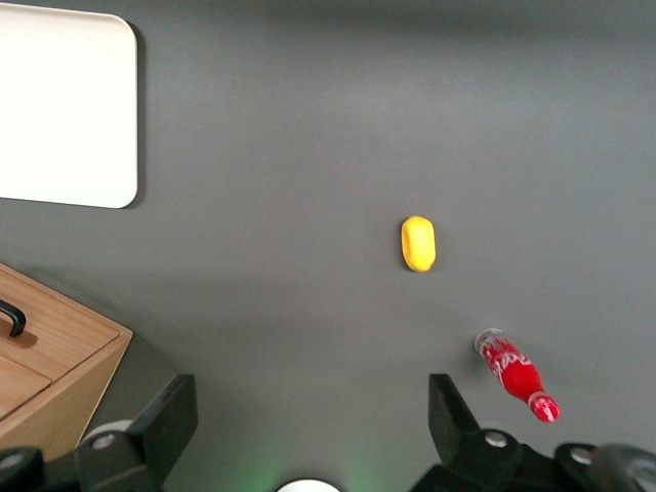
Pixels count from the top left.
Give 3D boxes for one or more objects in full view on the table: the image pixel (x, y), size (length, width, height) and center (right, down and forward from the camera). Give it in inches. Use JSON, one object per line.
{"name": "red soda bottle", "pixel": [518, 375], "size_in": [1.6, 1.6, 7.3], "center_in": [9.9, 6.5, 21.3]}
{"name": "yellow oblong object", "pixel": [417, 234], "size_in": [3.1, 1.8, 1.8], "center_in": [5.1, -0.2, 22.8]}

